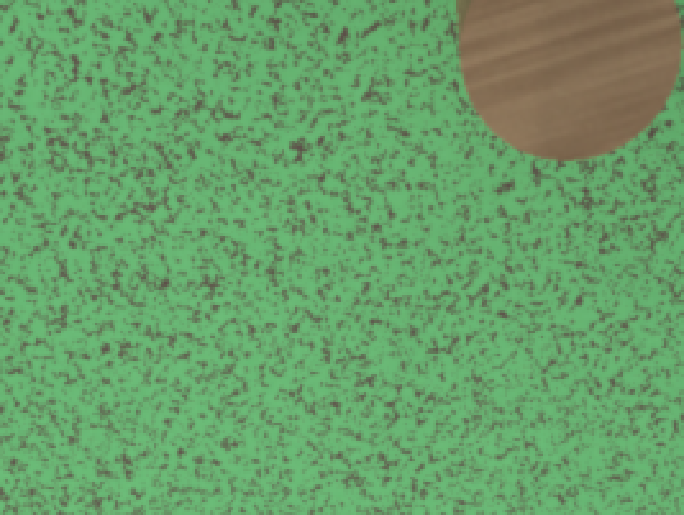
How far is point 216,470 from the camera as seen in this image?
0.263 meters

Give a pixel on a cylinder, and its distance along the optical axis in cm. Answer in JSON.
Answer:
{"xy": [562, 37], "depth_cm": 12.8}

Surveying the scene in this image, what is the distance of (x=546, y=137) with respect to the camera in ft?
0.436

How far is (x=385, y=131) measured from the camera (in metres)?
0.226

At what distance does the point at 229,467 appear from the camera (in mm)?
262
